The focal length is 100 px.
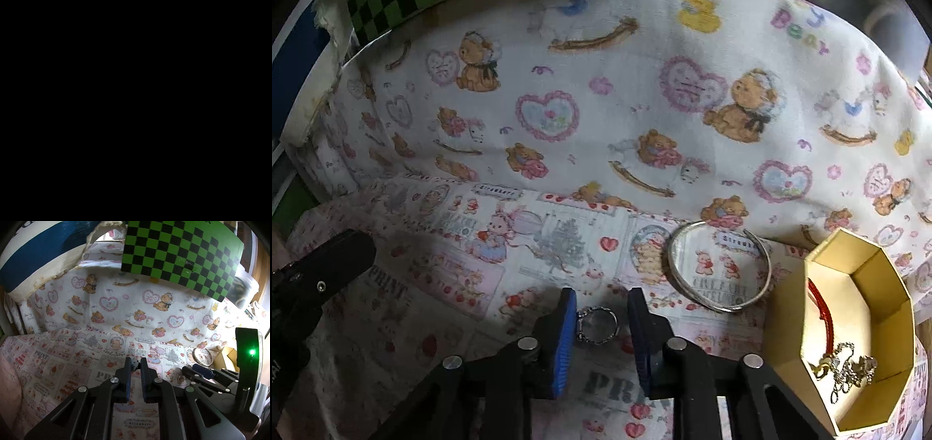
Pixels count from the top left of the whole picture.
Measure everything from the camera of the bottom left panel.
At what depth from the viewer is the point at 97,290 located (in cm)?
15.9

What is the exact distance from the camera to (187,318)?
183 millimetres

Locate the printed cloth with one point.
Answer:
(67, 356)

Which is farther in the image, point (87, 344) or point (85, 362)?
point (87, 344)

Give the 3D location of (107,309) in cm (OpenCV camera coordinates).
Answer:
(-5.0, -4.5, 18.5)

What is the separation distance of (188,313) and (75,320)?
0.784 feet

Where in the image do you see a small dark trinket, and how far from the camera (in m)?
(135, 364), 0.118 m

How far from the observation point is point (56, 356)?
16.1cm

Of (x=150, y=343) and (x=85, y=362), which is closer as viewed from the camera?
(x=85, y=362)

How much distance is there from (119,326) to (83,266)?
136 mm

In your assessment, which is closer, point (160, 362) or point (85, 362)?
point (85, 362)

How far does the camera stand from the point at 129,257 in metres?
0.103

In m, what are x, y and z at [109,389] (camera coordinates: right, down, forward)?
(-0.018, 0.040, 0.065)

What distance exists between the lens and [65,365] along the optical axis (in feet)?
0.498

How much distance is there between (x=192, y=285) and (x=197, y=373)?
140 mm

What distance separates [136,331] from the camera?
0.714 ft

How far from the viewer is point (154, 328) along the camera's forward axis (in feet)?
0.686

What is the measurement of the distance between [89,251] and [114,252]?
2.64 inches

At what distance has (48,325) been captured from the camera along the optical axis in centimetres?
21.2
